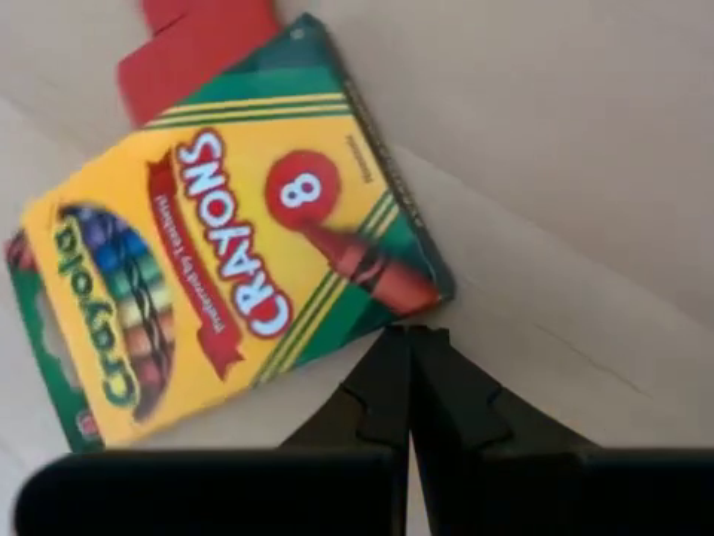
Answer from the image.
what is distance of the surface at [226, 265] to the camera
Looks like 114 millimeters.

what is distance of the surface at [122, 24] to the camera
Looks like 141 millimeters.

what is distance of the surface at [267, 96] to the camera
Looks like 112 millimeters.

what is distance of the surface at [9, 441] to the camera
Looks like 155 millimeters.

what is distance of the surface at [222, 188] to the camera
Looks like 115 millimeters.

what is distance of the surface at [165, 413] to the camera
Looks like 119 millimeters.

